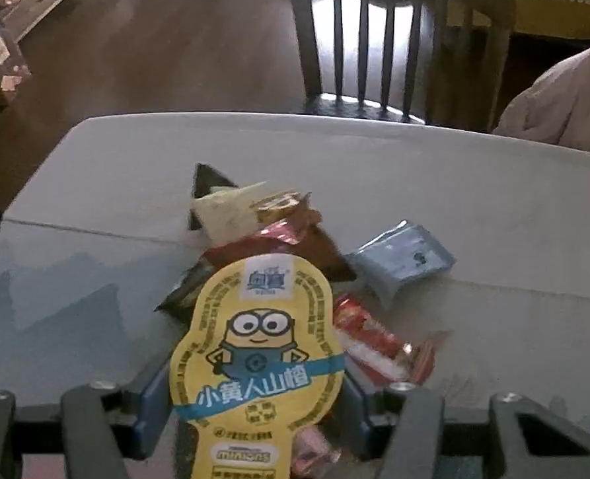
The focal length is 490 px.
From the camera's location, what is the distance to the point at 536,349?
338 mm

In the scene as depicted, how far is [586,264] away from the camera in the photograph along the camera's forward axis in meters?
0.37

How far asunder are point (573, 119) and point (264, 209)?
0.48 m

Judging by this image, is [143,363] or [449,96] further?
[449,96]

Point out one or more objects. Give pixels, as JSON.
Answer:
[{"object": "wooden chair", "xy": [397, 20]}]

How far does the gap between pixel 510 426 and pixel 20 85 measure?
242.6 cm

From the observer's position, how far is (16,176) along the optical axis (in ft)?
5.31

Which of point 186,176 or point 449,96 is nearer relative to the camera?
point 186,176

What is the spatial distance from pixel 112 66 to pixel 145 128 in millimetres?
1713

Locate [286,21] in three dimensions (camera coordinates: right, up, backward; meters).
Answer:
(-0.027, 0.974, -2.052)

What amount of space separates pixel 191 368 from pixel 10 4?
8.237ft

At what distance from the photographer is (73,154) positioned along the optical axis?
0.53 m

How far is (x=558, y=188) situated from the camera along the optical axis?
42.5 centimetres

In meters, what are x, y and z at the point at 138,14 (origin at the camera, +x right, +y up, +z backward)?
(-0.796, 1.184, -2.289)

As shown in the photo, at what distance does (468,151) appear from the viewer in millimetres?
462

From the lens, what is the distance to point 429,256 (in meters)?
0.39

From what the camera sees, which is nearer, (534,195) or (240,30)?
(534,195)

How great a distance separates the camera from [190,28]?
210.9cm
